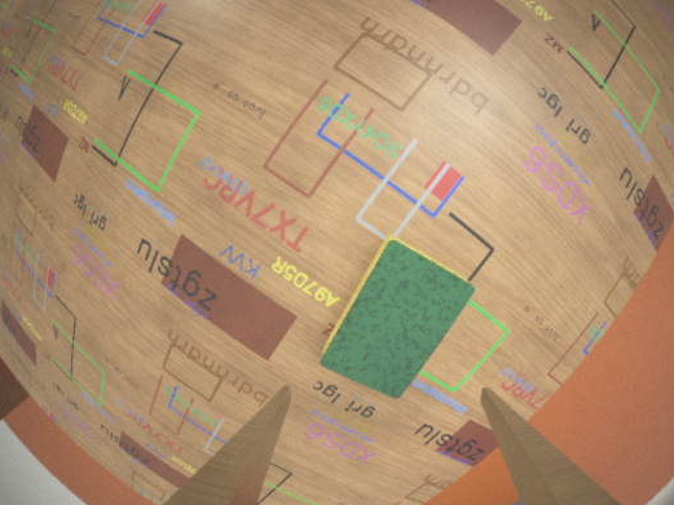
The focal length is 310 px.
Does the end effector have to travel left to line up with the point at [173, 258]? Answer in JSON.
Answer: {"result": true}
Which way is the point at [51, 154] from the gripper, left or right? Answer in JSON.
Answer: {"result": "left"}
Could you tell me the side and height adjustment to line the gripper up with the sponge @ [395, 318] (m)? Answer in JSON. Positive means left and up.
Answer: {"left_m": -0.006, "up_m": 0.028}
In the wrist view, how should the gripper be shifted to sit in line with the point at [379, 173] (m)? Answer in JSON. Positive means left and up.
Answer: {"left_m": 0.004, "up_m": 0.123}
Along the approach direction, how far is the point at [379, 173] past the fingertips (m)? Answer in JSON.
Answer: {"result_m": 0.072}
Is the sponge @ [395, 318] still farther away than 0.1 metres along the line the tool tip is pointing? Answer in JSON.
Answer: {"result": false}
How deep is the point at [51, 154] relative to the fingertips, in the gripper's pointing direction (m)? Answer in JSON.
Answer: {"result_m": 0.062}
